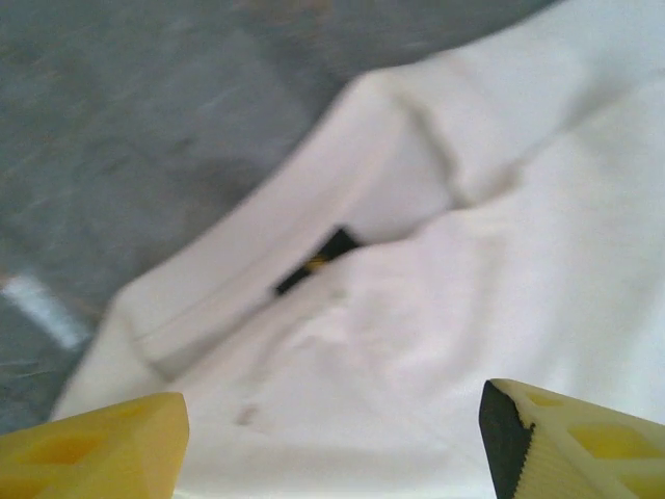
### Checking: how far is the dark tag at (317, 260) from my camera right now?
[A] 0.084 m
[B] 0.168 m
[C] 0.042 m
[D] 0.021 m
[B] 0.168 m

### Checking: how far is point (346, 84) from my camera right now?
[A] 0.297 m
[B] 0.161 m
[B] 0.161 m

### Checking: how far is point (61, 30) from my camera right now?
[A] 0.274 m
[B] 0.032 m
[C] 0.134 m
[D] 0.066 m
[C] 0.134 m

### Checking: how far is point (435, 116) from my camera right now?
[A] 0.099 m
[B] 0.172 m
[B] 0.172 m

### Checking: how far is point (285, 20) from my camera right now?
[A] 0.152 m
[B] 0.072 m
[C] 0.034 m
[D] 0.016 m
[A] 0.152 m

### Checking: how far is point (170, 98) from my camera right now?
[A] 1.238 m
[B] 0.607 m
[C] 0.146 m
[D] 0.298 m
[C] 0.146 m

